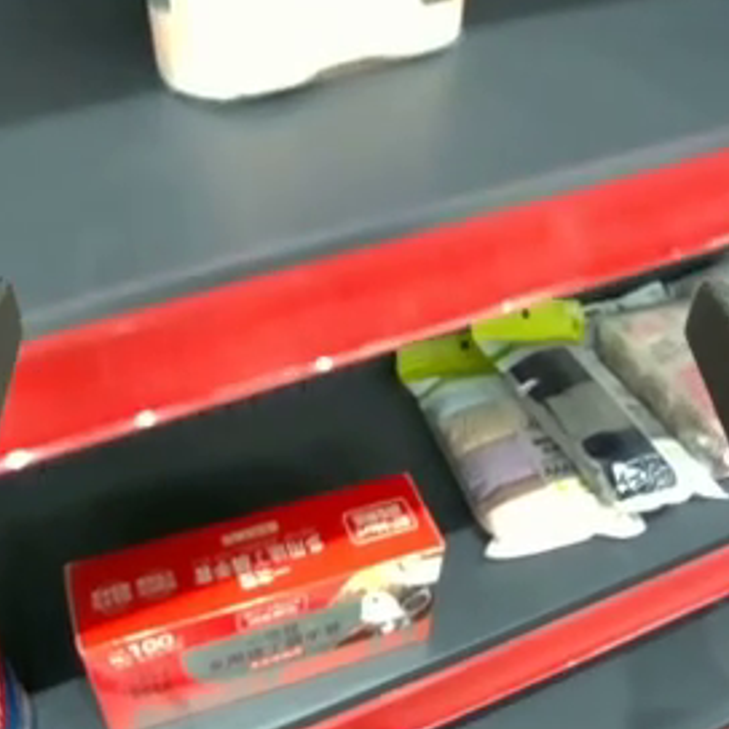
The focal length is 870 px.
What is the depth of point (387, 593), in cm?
58.8
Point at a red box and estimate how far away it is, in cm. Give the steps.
Position in the image: (261, 599)
Opposite edges: (82, 653), (442, 554)
Size in pixels = sqrt((442 - 82)^2 + (653 - 554)^2) = 373 px
Actual size: about 23.8 cm
Depth = focal length * actual size / size in pixels = 870 * 23.8 / 373 = 55.5 cm
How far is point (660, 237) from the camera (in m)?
0.370
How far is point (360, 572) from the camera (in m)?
0.563
